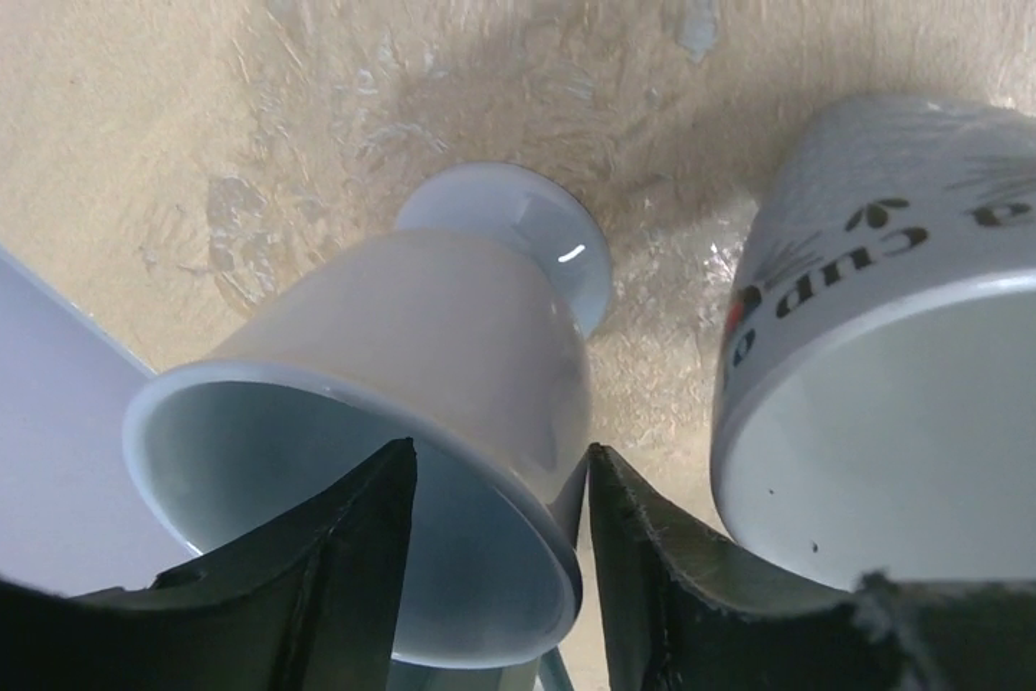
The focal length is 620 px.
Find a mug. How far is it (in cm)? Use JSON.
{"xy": [416, 344], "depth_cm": 9.6}
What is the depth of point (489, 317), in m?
0.111
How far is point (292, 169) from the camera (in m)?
0.177
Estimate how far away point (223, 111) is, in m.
0.171
